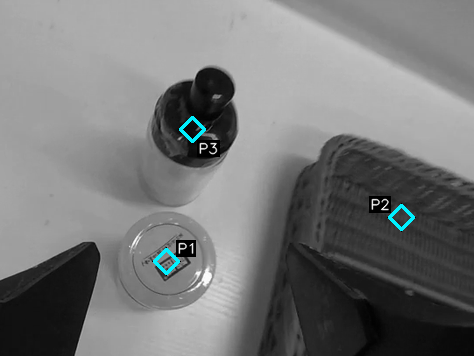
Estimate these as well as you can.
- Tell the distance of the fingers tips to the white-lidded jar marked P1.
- 2.7 in.
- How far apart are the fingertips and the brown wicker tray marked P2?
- 12.8 in.
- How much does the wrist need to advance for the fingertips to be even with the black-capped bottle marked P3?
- 3.9 in.
